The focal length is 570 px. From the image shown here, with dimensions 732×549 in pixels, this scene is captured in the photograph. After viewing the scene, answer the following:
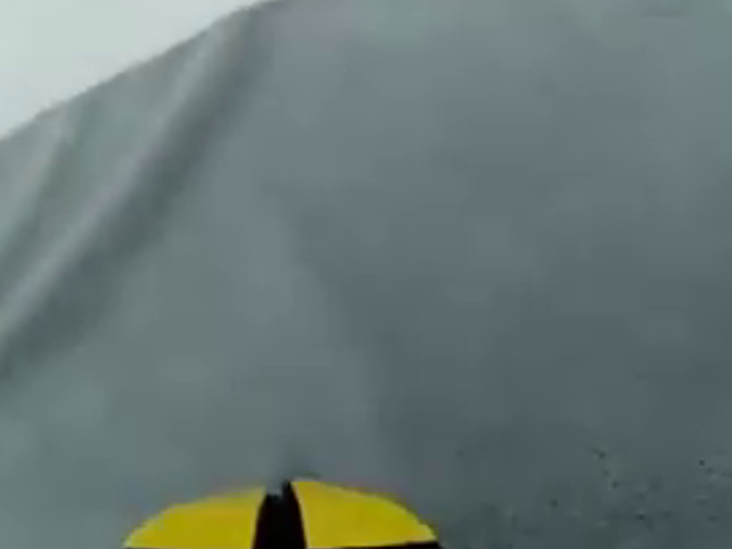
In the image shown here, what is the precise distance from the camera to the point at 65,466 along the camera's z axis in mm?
131

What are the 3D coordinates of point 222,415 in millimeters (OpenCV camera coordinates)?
(-35, 36, 137)

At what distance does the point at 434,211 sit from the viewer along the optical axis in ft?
0.56

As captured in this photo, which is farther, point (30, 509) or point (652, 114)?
point (652, 114)

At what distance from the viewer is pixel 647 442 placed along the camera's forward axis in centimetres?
11.5

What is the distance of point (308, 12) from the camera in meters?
0.28

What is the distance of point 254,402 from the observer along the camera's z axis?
0.14 metres

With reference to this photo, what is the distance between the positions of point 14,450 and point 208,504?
7.9 centimetres

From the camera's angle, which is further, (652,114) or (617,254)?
(652,114)

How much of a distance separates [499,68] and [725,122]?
0.09m

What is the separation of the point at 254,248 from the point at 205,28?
0.593ft

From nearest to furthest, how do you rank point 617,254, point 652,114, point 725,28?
point 617,254 → point 652,114 → point 725,28

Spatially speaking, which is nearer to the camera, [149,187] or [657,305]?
[657,305]

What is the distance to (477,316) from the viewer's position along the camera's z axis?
145 mm

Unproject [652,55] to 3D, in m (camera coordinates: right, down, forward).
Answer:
(0.125, -0.088, 0.207)

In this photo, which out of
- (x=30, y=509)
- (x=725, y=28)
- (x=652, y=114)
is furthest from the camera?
(x=725, y=28)

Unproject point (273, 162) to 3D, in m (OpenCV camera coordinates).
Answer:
(-0.032, -0.040, 0.198)

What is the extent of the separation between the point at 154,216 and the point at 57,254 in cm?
4.0

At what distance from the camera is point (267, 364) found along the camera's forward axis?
0.475ft

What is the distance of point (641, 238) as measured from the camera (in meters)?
0.15

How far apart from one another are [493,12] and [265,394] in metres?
0.20

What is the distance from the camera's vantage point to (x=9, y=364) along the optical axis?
0.16 meters

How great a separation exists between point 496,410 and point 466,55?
0.15 meters
